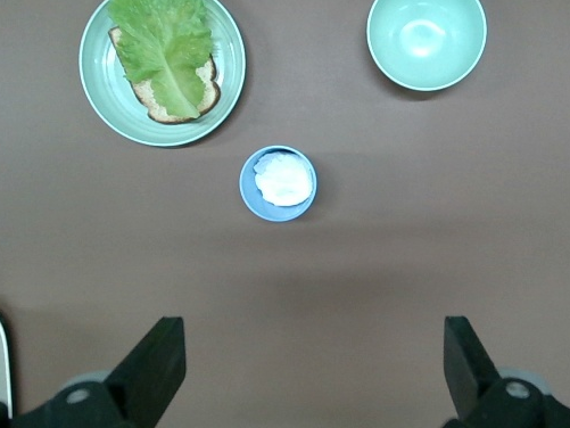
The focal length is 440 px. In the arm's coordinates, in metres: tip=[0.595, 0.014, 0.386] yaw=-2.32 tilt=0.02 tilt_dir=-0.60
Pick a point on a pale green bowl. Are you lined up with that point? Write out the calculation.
Pale green bowl: at (427, 21)
Going straight down, the gripper lands at: (336, 186)
Offset right in the picture: about 0.115 m
Offset up in the picture: about 0.200 m
Picture right, in the arm's axes = (cos(yaw), sin(yaw)) = (cos(-2.32), sin(-2.32)) = (-0.681, -0.732)
Picture up, in the arm's axes = (-sin(yaw), cos(yaw)) = (0.732, -0.681)
Move = offset right * picture right + offset up * picture up = 0.115 * (-0.681, -0.732) + 0.200 * (0.732, -0.681) = (0.068, -0.220) m
New position = tip + move = (0.595, 0.014) + (0.068, -0.220) = (0.663, -0.206) m
Length of the move = sqrt(0.068^2 + (-0.220)^2) = 0.230 m
Lined up (within 0.02 m)? 0.230 >= 0.02, so no
